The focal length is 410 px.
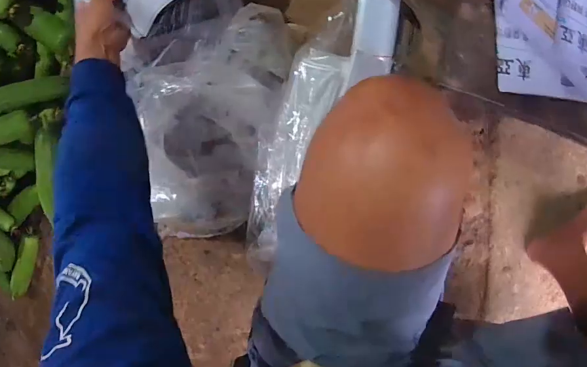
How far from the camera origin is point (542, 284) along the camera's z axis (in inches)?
29.86

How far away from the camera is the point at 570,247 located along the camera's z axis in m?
0.705

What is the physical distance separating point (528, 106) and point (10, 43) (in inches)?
33.73

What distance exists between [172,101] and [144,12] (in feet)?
0.434

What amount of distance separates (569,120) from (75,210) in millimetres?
614

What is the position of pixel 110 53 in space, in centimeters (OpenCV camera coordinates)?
(-23.6, -16.5, 46.0)

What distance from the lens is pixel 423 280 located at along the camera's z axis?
12.66 inches

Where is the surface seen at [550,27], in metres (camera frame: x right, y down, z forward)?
(0.336, -0.203, 0.420)

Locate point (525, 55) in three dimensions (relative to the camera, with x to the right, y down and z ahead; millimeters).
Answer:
(295, -162, 435)

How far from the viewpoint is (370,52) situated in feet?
2.068

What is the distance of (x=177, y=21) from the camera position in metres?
0.585

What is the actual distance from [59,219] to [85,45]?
9.33 inches

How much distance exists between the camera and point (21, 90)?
0.606 metres

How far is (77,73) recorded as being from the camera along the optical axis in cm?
42.1

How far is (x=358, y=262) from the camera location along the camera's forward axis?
286mm

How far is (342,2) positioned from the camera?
61.4 centimetres
